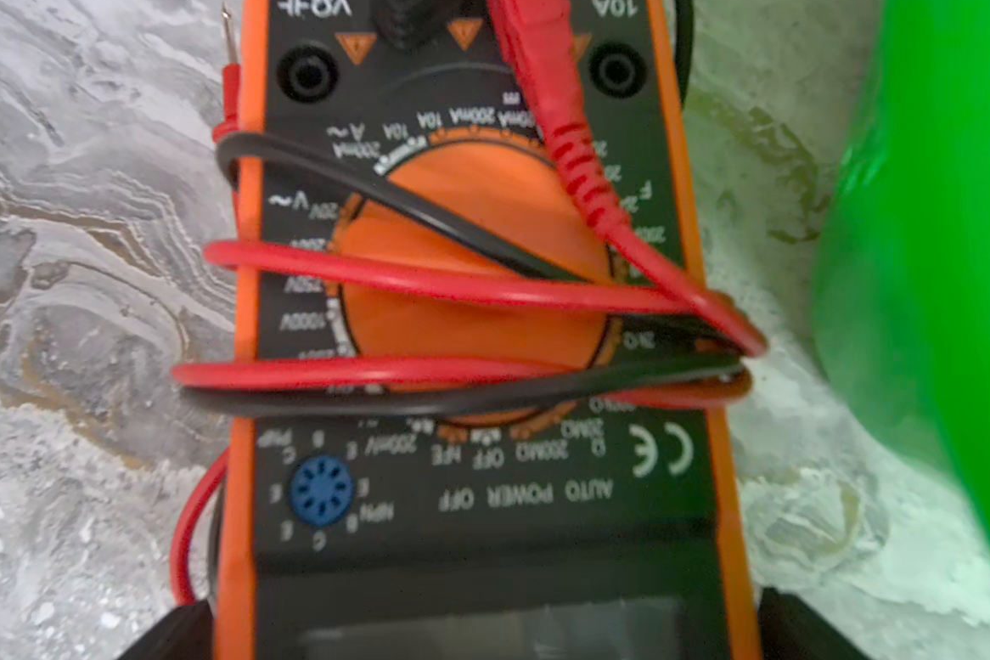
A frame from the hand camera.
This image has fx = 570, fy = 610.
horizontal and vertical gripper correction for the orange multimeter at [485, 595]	0.0 centimeters to the left, then 1.6 centimeters up
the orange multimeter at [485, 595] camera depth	8.1 centimeters
